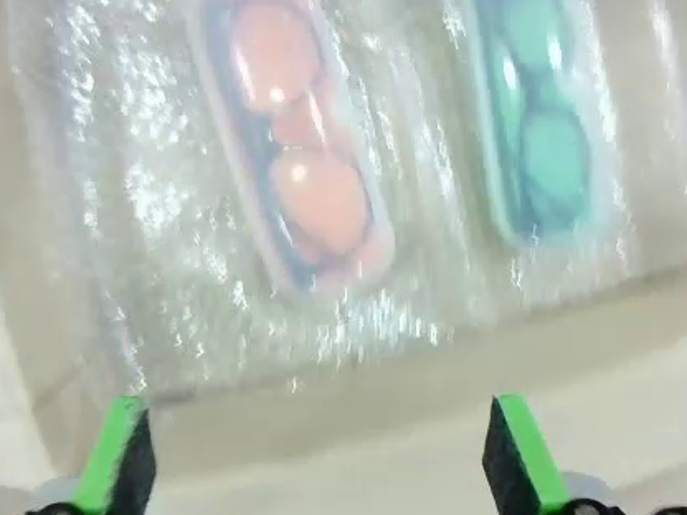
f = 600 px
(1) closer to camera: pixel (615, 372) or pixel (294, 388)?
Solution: Pixel (615, 372), it seems.
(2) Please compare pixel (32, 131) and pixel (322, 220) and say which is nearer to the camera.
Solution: Pixel (32, 131), I think.
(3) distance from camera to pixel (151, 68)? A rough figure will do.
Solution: It's roughly 27 centimeters from the lens.
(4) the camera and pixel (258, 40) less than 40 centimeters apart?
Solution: Yes
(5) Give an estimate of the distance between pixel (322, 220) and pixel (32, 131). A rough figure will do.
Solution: It comes to 15 centimeters.
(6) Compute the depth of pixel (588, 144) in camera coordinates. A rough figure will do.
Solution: Approximately 28 centimeters.
